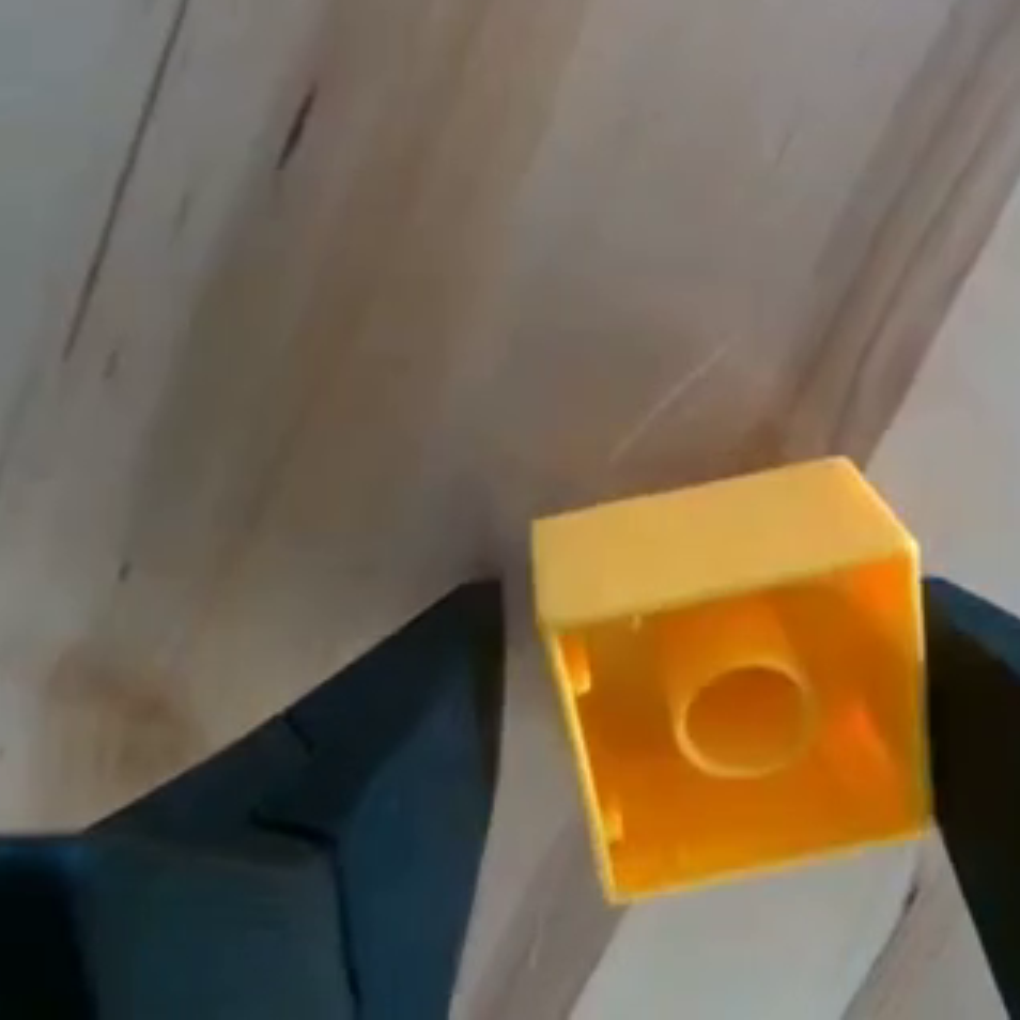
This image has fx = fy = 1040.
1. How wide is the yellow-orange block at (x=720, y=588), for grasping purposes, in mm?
That'd be about 31 mm.
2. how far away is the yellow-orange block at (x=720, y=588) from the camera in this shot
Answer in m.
Somewhere near 0.086 m.
